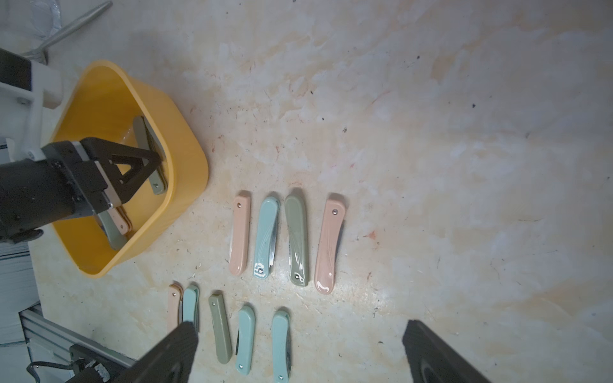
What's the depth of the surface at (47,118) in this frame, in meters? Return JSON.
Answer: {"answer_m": 0.370}
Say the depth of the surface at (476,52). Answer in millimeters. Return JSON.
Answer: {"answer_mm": 172}
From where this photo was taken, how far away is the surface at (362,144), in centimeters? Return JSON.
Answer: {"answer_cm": 21.1}
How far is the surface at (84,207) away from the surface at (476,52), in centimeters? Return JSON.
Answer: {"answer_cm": 36.4}
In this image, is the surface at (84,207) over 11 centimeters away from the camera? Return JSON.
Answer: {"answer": true}
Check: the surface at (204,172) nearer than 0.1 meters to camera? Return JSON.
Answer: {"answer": false}
